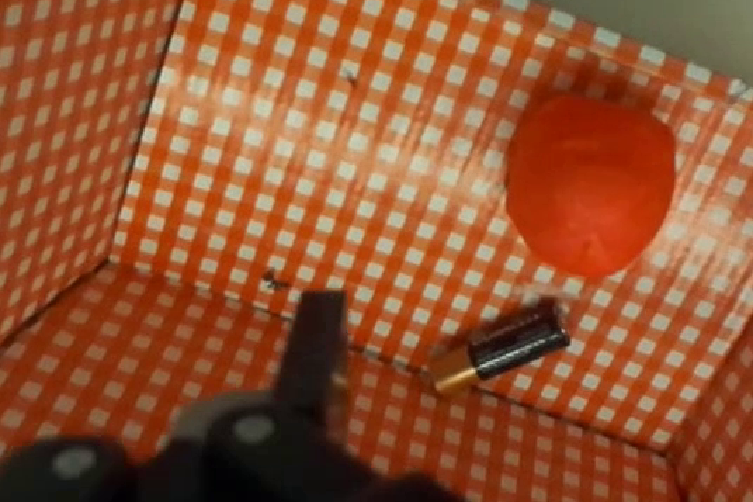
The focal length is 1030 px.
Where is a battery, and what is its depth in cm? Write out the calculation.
Location: (502, 348)
Opposite edges: (427, 379), (562, 319)
Apparent span = √((562 − 427)² + (379 − 319)²) = 148 px
Physical span ≈ 5.2 cm
Distance from the camera = focal length × physical span / apparent span = 1030 × 5.2 / 148 = 36.2 cm
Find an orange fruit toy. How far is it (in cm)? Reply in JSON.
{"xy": [592, 184], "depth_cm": 28.8}
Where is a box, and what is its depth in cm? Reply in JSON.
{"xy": [283, 61], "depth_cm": 32.5}
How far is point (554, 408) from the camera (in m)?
0.371
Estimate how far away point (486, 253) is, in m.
0.348
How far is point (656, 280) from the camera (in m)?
0.345
